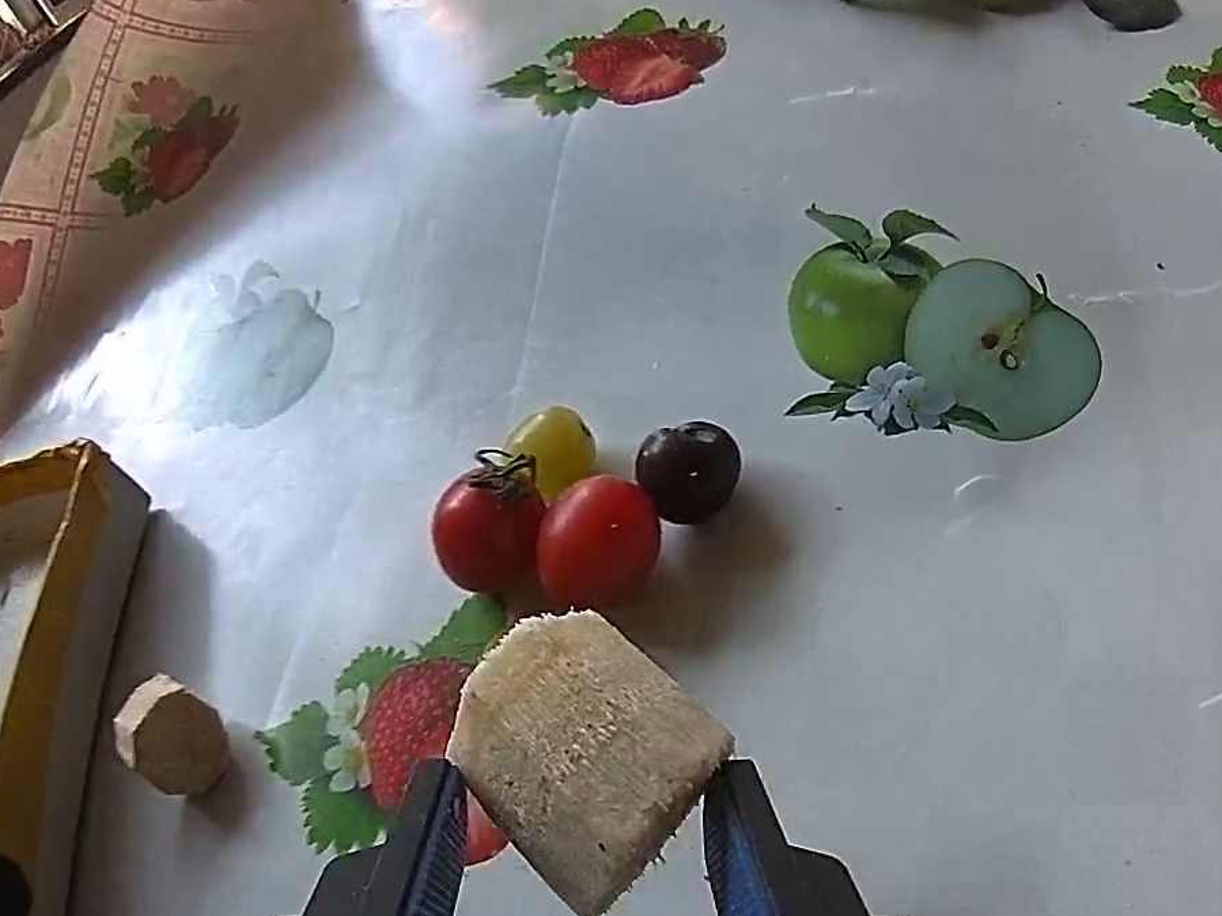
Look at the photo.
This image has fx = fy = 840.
**Check this for me: is the dark round fruit at (689, 469) wider than 2 inches?**
No.

**So to get the pale cut chunk at (583, 750) to the tan chunk at (167, 733), are we moving it closer to the camera or farther from the camera?**
farther

**To head to the dark round fruit at (689, 469), should the pale cut chunk at (583, 750) move down or up in the image?**
up

**Which way does the dark round fruit at (689, 469) need to move relative to the camera to reach the pale cut chunk at (583, 750), farther or closer?**
closer

**The tan chunk at (167, 733): which way does the pale cut chunk at (583, 750) have to move to get there, right or left?**
left

**Judging by the image, which way, down or up, should the dark round fruit at (689, 469) go to reach the tan chunk at (167, 733)?**
down

**In terms of the image's left and right, which way does the dark round fruit at (689, 469) go to reach the tan chunk at (167, 733)?**
left

